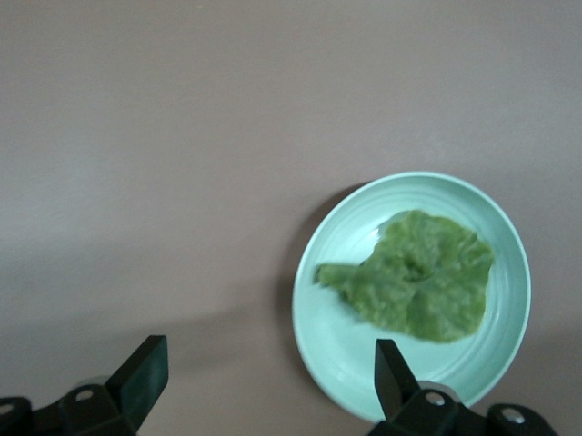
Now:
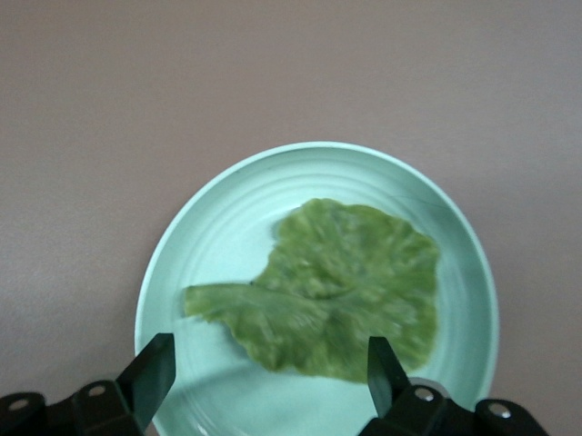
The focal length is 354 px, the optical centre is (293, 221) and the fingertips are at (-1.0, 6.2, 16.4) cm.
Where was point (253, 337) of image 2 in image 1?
[365, 302]
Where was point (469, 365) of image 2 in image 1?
[503, 337]
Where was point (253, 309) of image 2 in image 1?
[366, 284]
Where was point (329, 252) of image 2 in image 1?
[418, 249]
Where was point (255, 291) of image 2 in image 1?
[366, 271]
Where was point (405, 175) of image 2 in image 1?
[478, 199]
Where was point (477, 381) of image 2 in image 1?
[509, 348]
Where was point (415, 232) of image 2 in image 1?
[478, 240]
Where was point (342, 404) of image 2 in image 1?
[410, 354]
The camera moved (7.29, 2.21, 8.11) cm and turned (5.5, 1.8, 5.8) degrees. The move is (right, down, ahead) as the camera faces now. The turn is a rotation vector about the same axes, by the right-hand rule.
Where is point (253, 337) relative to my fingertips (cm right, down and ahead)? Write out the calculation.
Same point in image 1: (365, 302)
Lens distortion: small
Without the rotation = (365, 302) rotated by (-5.5, -1.8, -5.8) degrees = (365, 331)
Parallax in x = 365 − 253 = 112 px
Pixels from centre = 365 − 293 = 72 px
Depth = (focal length × move right − pixels from centre × move ahead) / parallax = (354 × 7.29 − 72 × 8.11) / 112 = (2580.66 − 583.92) / 112 = 1996.74 / 112 = 17.8 cm
Right of the camera = (x − centre x) × depth / focal length = (253 − 293) × 17.8 / 354 = -2.0 cm
Down from the camera = (y − centre y) × depth / focal length = (337 − 221) × 17.8 / 354 = 5.8 cm
From the fingertips = (right, down, depth) − fingertips = (-2.0, 5.8, 17.8) − (-1.0, 6.2, 16.4) = (-1.0, -0.4, 1.4) cm
If I closed now, would that point be between the fingertips? maybe
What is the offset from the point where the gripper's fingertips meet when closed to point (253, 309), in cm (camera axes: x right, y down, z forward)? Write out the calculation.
Same point in image 1: (366, 284)
Lens distortion: small
Without the rotation = (366, 284) rotated by (-5.5, -1.8, -5.8) degrees = (364, 312)
Parallax in x = 364 − 253 = 111 px
Pixels from centre = 364 − 293 = 71 px
Depth = (focal length × move right − pixels from centre × move ahead) / parallax = (354 × 7.29 − 71 × 8.11) / 111 = (2580.66 − 575.81) / 111 = 2004.85 / 111 = 18.1 cm
Right of the camera = (x − centre x) × depth / focal length = (253 − 293) × 18.1 / 354 = -2.0 cm
Down from the camera = (y − centre y) × depth / focal length = (309 − 221) × 18.1 / 354 = 4.5 cm
From the fingertips = (right, down, depth) − fingertips = (-2.0, 4.5, 18.1) − (-1.0, 6.2, 16.4) = (-1.0, -1.7, 1.7) cm
If I closed now, would that point be between the fingertips? no
